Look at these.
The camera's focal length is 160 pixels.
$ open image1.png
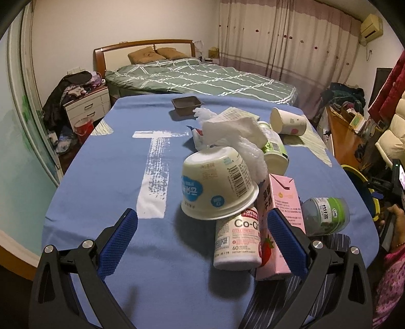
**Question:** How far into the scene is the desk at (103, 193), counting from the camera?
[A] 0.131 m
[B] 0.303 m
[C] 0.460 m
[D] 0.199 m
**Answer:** D

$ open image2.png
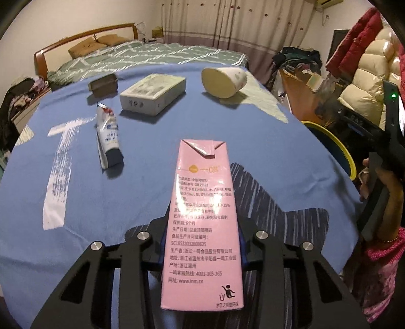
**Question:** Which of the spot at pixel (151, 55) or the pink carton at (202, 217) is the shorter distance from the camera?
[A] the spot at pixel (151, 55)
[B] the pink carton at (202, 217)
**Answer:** B

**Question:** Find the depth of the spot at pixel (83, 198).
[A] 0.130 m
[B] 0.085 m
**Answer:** A

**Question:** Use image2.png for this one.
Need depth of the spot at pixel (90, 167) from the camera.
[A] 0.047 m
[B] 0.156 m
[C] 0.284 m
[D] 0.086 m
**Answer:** B

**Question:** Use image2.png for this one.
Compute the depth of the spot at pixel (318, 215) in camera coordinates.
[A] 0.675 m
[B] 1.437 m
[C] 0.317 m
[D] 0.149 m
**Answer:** D

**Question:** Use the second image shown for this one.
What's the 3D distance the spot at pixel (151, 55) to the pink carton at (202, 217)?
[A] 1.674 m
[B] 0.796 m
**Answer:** A

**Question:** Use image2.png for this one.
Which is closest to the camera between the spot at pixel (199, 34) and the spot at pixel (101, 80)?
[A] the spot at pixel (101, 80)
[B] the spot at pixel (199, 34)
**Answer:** A

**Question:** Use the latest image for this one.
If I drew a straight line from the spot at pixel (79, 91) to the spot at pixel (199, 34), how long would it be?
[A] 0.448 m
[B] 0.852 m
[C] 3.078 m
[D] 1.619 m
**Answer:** C

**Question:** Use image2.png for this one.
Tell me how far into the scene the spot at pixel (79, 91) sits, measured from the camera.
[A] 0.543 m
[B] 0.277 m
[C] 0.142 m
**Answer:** B

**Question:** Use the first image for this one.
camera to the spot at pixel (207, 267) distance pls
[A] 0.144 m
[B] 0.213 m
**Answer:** A

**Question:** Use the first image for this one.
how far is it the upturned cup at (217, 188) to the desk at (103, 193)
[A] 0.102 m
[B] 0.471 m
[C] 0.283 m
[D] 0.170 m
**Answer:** D

